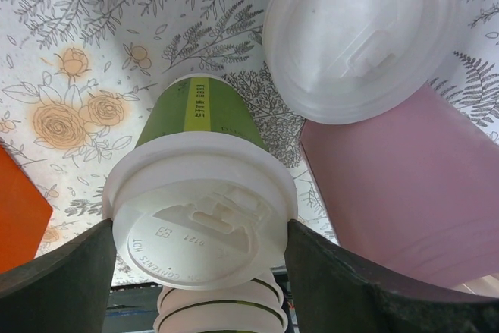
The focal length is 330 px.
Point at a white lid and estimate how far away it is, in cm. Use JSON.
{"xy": [356, 51], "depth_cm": 18.2}
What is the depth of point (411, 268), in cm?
14.2
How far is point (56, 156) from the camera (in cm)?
27.4
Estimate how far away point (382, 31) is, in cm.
17.5
